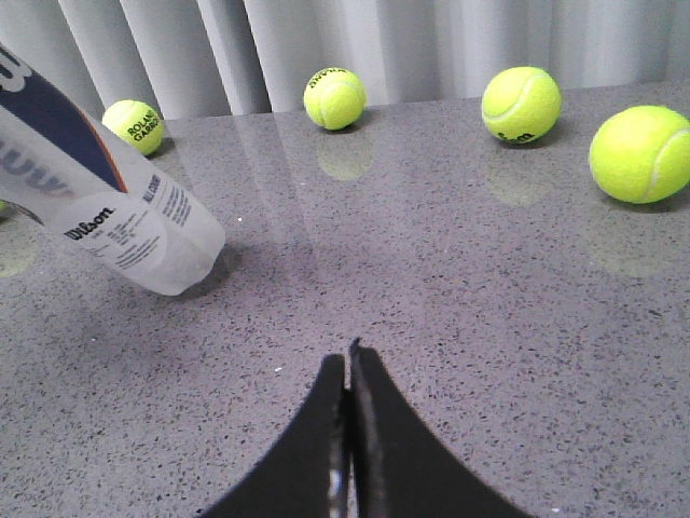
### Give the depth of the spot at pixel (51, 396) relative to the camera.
Depth: 32.9 cm.

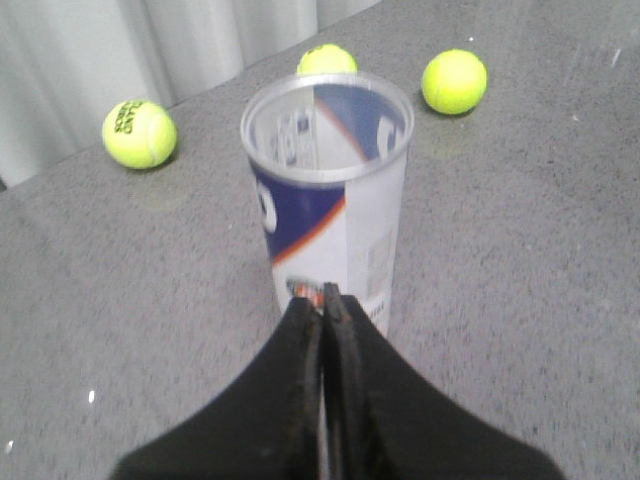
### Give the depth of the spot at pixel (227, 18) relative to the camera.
Depth: 57.6 cm.

